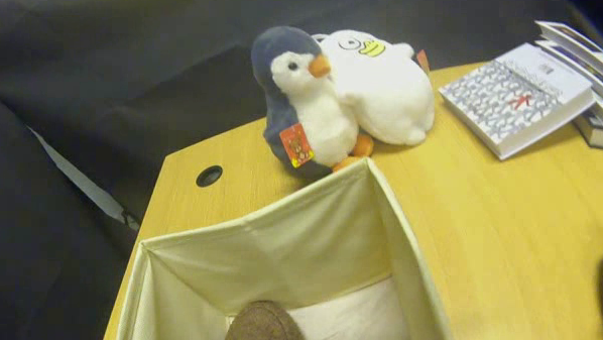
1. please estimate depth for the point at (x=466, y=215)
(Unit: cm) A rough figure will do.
About 36 centimeters.
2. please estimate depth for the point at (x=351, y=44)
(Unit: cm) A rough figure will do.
About 43 centimeters.
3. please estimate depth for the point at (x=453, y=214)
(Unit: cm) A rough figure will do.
About 37 centimeters.
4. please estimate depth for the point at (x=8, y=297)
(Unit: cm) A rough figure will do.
About 45 centimeters.
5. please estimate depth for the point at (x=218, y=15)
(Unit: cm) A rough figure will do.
About 62 centimeters.
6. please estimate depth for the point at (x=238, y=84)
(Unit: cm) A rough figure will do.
About 73 centimeters.
